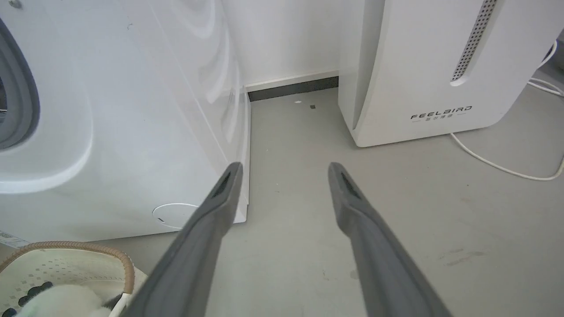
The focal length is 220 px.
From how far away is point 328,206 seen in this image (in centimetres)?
50.1

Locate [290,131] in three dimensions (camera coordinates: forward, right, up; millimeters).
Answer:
(694, 31, 79)

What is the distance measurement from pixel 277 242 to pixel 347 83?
1.385 ft

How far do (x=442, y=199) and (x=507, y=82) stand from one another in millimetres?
286

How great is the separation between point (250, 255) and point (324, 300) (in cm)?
16.8

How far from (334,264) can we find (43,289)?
0.527 metres

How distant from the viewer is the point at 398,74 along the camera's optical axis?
0.411m

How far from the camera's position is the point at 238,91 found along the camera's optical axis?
63.7 centimetres

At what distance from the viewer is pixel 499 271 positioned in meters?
0.351

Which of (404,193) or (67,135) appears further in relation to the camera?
(404,193)

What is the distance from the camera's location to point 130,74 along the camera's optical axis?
21.6cm

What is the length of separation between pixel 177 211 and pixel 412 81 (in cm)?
52.7

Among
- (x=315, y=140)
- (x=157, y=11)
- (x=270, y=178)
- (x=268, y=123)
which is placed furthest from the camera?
(x=268, y=123)

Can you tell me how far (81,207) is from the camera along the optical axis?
384 mm

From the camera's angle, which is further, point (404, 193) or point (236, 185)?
point (404, 193)

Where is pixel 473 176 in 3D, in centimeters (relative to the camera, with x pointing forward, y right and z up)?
(48.2, 44.4, -4.7)

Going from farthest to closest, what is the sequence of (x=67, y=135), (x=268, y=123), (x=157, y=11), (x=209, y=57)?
(x=268, y=123), (x=209, y=57), (x=67, y=135), (x=157, y=11)

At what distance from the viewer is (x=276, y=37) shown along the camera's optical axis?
2.239 feet

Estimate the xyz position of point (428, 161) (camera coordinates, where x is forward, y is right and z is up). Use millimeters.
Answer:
(533, 369, -14)

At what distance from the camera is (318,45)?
0.704 meters

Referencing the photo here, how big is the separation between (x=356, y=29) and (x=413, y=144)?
13.33 inches

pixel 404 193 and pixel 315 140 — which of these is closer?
pixel 404 193

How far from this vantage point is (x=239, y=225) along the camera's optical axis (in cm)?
50.2
